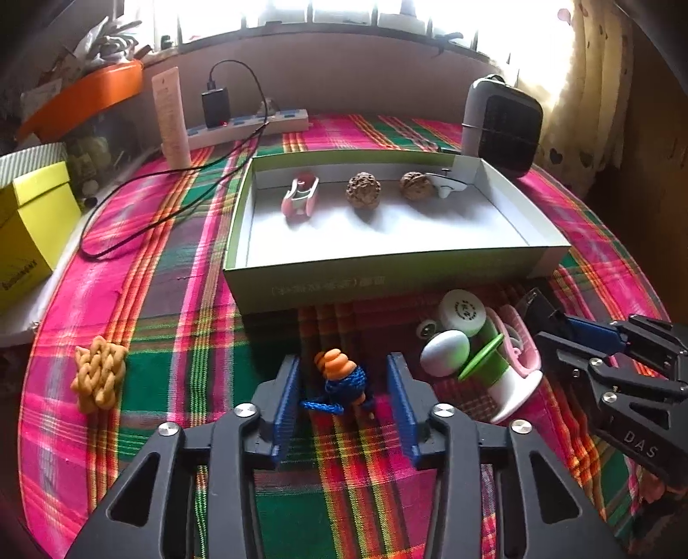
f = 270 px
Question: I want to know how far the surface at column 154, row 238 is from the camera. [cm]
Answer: 18.9 cm

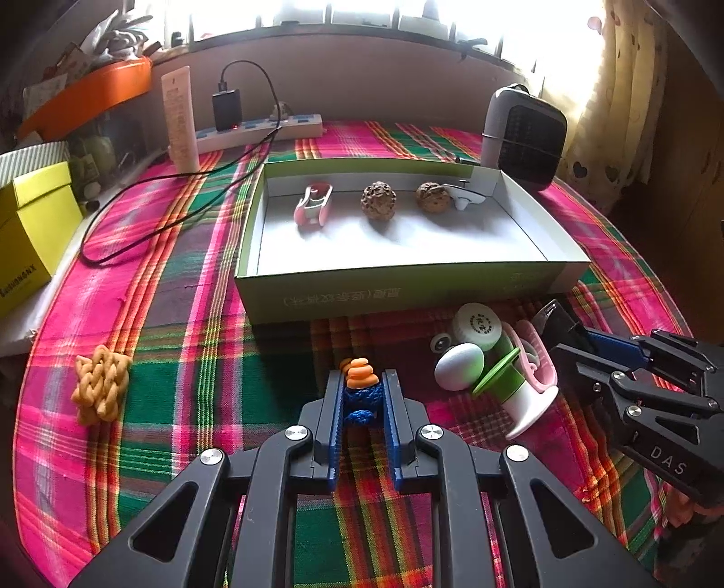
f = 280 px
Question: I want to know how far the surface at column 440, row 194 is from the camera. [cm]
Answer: 21.6 cm

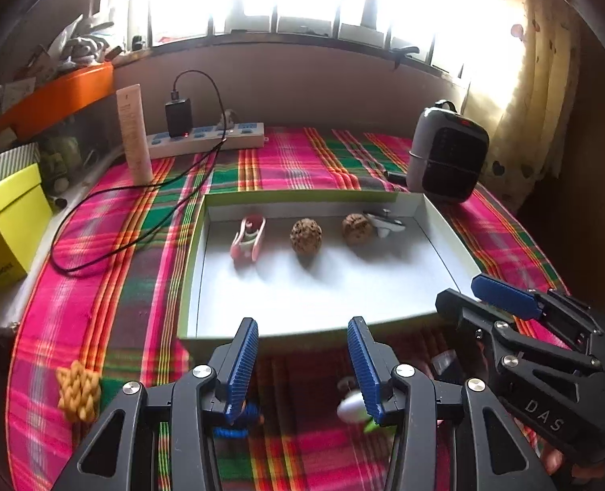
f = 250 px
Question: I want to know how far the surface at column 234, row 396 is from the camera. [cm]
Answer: 6.9 cm

